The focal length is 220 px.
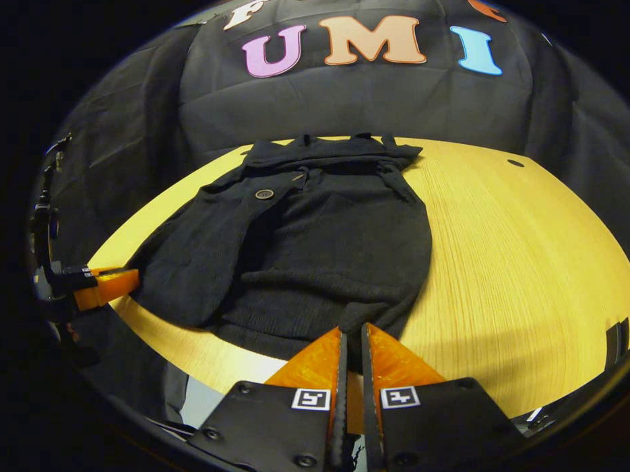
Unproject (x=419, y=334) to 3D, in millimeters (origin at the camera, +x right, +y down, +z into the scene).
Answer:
(73, 80, 132)

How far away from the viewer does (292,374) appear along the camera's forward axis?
0.277 ft

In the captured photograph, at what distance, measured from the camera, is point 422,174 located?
35.0 cm

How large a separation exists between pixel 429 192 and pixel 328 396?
32.0 centimetres

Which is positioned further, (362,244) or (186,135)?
(186,135)

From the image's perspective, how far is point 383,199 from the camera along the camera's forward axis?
27.8cm

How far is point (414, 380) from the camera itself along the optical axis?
69 mm

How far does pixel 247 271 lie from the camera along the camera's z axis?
193 millimetres

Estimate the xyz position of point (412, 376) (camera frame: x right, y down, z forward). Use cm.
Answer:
(4.1, 7.0, 7.2)

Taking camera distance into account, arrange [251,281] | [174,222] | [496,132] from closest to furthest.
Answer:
[251,281], [174,222], [496,132]

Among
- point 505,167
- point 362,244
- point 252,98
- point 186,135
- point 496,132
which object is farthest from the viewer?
point 186,135

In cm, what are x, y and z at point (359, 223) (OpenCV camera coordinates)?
(4.9, -1.7, 24.4)

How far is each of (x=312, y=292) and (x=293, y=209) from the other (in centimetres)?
12.4

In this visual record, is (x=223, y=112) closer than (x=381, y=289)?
No

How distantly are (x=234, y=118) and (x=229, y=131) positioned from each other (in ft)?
0.241

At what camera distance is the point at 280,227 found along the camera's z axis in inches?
9.55

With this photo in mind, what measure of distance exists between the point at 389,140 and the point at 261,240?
404 millimetres

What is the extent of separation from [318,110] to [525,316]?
840mm

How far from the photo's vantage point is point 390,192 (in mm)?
284

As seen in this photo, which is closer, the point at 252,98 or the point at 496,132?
the point at 496,132

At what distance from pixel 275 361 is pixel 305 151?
437 millimetres

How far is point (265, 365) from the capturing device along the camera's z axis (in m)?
0.131

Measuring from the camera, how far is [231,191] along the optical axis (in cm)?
38.1
